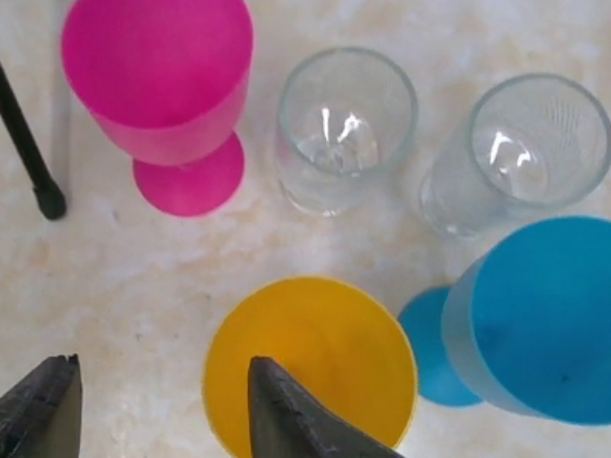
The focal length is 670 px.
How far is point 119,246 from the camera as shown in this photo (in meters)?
0.43

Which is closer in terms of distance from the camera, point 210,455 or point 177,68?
point 177,68

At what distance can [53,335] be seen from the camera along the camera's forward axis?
1.353 feet

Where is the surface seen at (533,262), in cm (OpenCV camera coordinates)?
(9.7, 1.5, 31.5)

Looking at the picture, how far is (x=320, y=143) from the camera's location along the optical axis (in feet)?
1.29

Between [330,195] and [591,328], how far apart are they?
5.63 inches

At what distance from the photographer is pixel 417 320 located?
43.3 cm

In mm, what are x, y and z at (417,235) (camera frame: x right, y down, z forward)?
(69, 5, 449)

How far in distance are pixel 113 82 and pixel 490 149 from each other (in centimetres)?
21.1

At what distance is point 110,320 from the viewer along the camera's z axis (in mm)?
418

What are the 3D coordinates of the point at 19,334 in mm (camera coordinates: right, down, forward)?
(-188, 69, 411)

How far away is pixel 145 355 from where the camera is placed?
416 millimetres

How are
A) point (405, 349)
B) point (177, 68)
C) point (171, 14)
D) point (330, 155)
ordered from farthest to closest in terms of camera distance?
1. point (330, 155)
2. point (177, 68)
3. point (171, 14)
4. point (405, 349)

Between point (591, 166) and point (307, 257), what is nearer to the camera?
point (591, 166)

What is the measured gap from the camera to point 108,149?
44.3 cm

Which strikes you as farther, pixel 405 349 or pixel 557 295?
pixel 557 295

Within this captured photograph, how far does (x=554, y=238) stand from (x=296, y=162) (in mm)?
123

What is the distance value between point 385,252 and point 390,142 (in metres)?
0.10

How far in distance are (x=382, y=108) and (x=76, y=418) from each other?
27.2 centimetres

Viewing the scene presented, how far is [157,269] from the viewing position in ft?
1.41

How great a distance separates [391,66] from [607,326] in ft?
0.51

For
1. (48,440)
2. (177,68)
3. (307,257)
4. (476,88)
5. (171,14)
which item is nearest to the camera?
(48,440)

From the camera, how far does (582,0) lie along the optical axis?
0.49 meters
